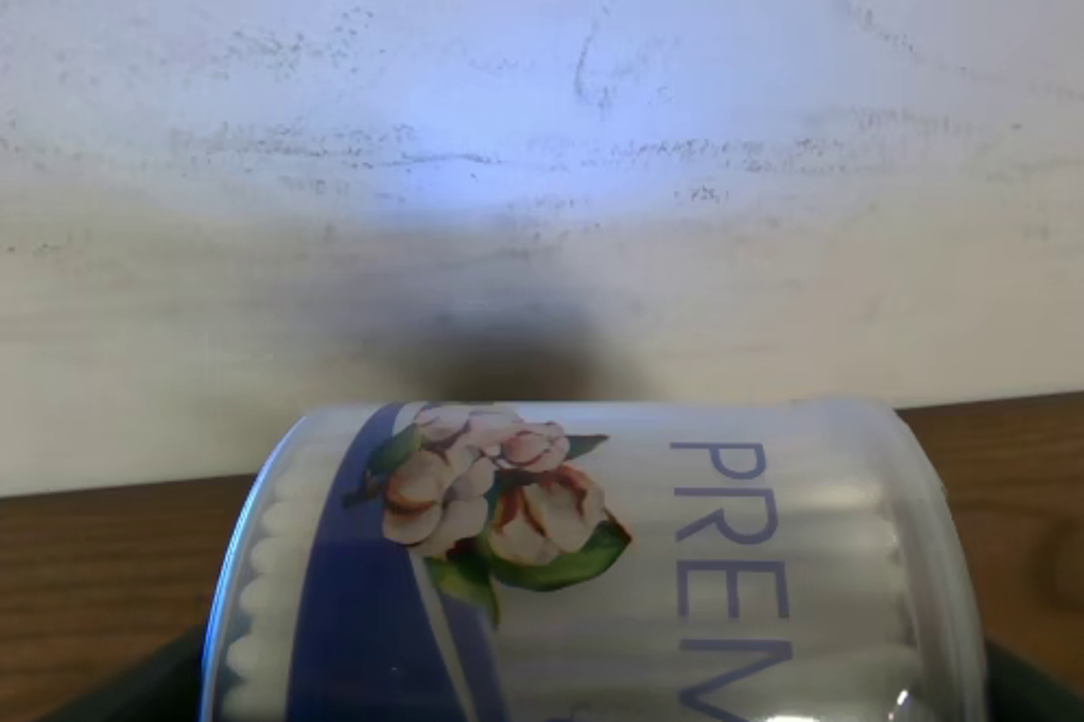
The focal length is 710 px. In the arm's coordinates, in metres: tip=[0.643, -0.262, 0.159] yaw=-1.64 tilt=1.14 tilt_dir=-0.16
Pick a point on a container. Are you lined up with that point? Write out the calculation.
Container: at (558, 592)
Spot straight below the gripper: (568, 640)
Gap right in the image: about -0.005 m
Gap up in the image: about -0.002 m
Image right, in the arm's axes = (cos(yaw), sin(yaw)) = (cos(-1.64), sin(-1.64)) = (-0.069, -0.998)
Image up, in the arm's axes = (-sin(yaw), cos(yaw)) = (0.998, -0.069)
Move = gap right * image right + gap up * image up = -0.005 * (-0.069, -0.998) + (-0.002) * (0.998, -0.069) = (-0.002, 0.005) m
Target = tip + move = (0.643, -0.262) + (-0.002, 0.005) = (0.641, -0.257) m
Length of the move = sqrt((-0.002)^2 + 0.005^2) = 0.005 m
Lined up (within 0.02 m)? 0.005 < 0.02, so yes
